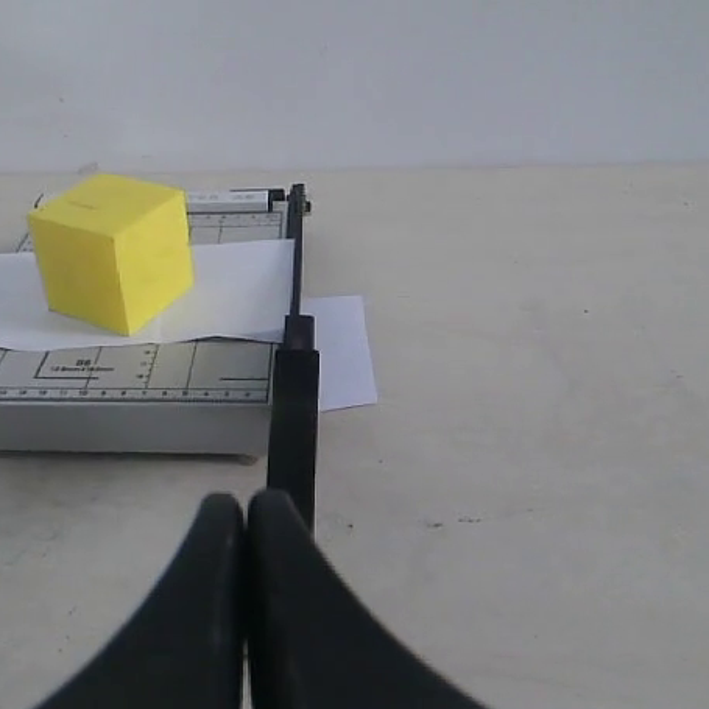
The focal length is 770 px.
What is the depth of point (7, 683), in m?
0.292
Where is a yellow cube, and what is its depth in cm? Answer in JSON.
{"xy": [111, 240], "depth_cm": 37.5}
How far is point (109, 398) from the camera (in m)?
0.366
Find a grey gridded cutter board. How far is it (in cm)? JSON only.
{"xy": [179, 398], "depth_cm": 36.3}
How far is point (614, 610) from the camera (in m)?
0.301
